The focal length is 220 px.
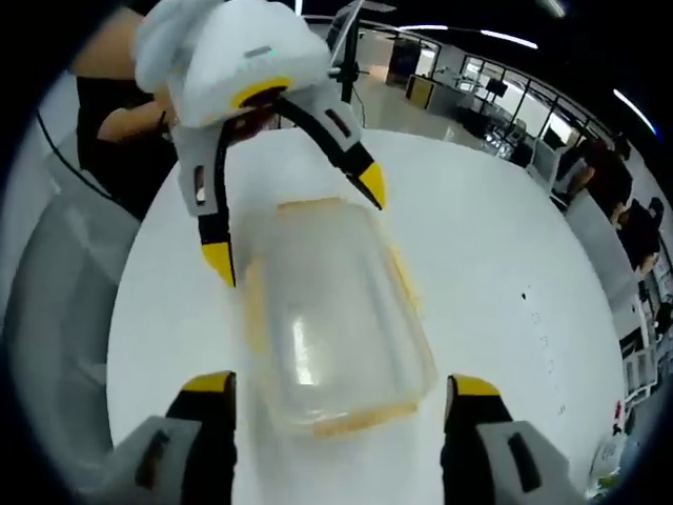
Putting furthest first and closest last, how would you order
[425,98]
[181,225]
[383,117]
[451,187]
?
[425,98] → [383,117] → [451,187] → [181,225]

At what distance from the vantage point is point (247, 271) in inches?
9.05

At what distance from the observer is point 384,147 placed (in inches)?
16.92

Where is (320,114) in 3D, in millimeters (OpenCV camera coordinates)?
(-12, -106, 124)

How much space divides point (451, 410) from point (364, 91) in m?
5.001

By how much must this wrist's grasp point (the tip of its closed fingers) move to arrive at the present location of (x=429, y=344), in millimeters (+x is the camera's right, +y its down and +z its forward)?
(84, 23, 78)

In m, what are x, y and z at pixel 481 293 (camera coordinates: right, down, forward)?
(0.189, 0.032, 0.247)

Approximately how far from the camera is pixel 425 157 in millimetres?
436

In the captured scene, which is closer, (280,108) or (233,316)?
(280,108)

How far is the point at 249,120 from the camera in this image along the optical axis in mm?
127

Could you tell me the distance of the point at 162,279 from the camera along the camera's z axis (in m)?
0.210

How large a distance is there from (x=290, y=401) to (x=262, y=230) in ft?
0.650

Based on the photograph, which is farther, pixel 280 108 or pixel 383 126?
pixel 383 126

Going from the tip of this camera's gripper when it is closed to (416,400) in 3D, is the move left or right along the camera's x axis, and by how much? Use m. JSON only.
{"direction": "right", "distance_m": 0.063}

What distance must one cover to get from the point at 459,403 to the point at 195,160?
19.9 cm

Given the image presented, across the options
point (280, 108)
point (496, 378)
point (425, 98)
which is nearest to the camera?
point (280, 108)

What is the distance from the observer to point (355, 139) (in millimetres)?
144

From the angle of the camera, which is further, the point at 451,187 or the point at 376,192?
the point at 451,187

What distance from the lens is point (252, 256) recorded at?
24.2cm

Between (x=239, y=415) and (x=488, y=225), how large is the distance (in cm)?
45.4

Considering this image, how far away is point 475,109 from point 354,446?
488.6cm

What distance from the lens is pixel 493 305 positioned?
0.783ft

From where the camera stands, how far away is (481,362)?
0.644 ft

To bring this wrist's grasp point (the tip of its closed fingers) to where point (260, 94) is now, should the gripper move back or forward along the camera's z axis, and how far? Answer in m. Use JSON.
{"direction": "back", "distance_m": 0.059}

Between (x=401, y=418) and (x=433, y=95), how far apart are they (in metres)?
4.499

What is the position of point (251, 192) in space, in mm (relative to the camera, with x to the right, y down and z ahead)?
(-131, -117, 304)

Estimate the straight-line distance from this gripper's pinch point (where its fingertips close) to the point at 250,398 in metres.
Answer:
0.112
